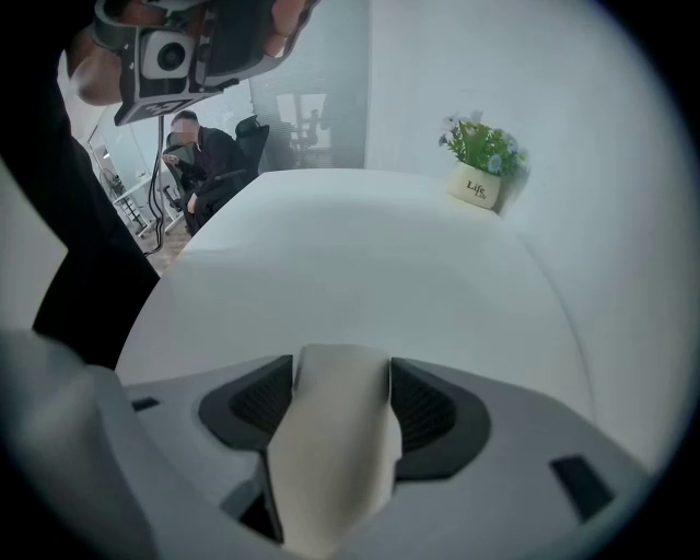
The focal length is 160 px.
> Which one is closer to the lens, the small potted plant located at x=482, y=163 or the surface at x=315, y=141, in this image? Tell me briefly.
That would be the small potted plant located at x=482, y=163.
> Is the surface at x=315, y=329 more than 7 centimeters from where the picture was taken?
Yes
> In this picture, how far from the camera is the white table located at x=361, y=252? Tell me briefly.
I'd say 19.2 centimeters.
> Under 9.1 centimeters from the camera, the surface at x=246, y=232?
No
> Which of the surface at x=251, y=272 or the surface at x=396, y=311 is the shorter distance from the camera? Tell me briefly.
Pretty sure it's the surface at x=396, y=311.
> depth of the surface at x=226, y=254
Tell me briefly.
I'd say 19.2 centimeters.
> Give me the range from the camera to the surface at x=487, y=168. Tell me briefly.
Estimated at 23.2 centimeters.
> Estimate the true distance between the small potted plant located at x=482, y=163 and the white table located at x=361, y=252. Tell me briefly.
It's about 31.6 centimeters.
